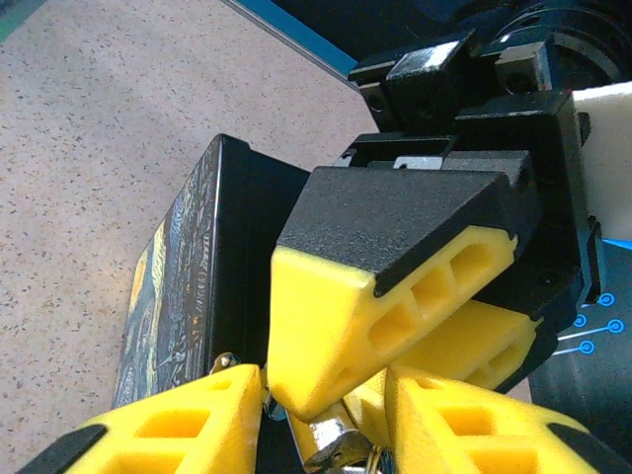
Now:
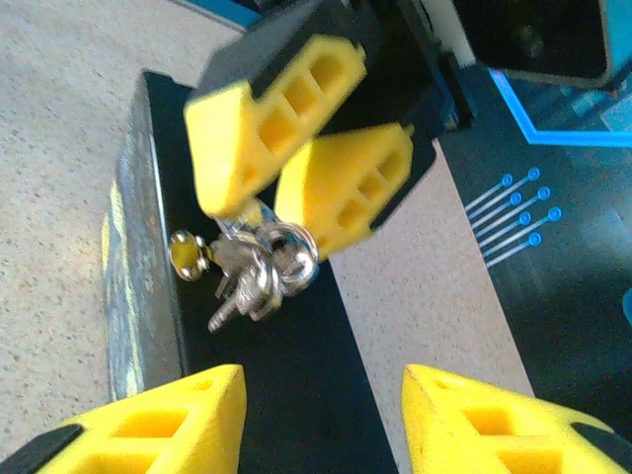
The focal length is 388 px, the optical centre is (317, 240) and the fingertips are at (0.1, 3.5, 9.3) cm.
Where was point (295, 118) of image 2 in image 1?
[416, 314]
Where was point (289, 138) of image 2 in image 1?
[402, 334]
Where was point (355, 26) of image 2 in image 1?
[517, 211]
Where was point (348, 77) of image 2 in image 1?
[491, 269]
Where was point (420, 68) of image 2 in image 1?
[566, 248]
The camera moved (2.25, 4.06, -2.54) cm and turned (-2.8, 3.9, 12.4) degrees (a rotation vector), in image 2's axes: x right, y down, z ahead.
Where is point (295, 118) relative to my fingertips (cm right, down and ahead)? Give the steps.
Same point in image 1: (416, 314)
Lens distortion: small
Without the rotation = (416, 314) rotated by (2.8, -3.9, -12.4) degrees = (399, 274)
Parallax in y = 274 - 118 = 156 px
Pixels from centre = 274 - 240 = 34 px
Depth = (focal length * move down - pixels from centre * move ahead) / parallax = (388 * 4.06 - 34 * (-2.54)) / 156 = (1575.28 - (-86.36)) / 156 = 1661.64 / 156 = 10.7 cm
Right of the camera = (x - centre x) * depth / focal length = (295 - 317) * 10.7 / 388 = -0.6 cm
Down from the camera = (y - centre y) * depth / focal length = (118 - 240) * 10.7 / 388 = -3.4 cm
From the fingertips = (right, down, depth) - fingertips = (-0.6, -3.4, 10.7) - (0.1, 3.5, 9.3) = (-0.7, -6.9, 1.4) cm
If I closed now, would that point be between the fingertips? no
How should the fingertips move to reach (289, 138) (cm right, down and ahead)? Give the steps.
Same point in image 1: (402, 334)
Lens distortion: small
Without the rotation = (402, 334) rotated by (2.8, -3.9, -12.4) degrees = (390, 296)
Parallax in y = 296 - 138 = 158 px
Pixels from centre = 296 - 240 = 56 px
Depth = (focal length * move down - pixels from centre * move ahead) / parallax = (388 * 4.06 - 56 * (-2.54)) / 158 = (1575.28 - (-142.24)) / 158 = 1717.52 / 158 = 10.9 cm
Right of the camera = (x - centre x) * depth / focal length = (289 - 317) * 10.9 / 388 = -0.8 cm
Down from the camera = (y - centre y) * depth / focal length = (138 - 240) * 10.9 / 388 = -2.9 cm
From the fingertips = (right, down, depth) - fingertips = (-0.8, -2.9, 10.9) - (0.1, 3.5, 9.3) = (-0.9, -6.4, 1.6) cm
If I closed now, would that point be between the fingertips? no
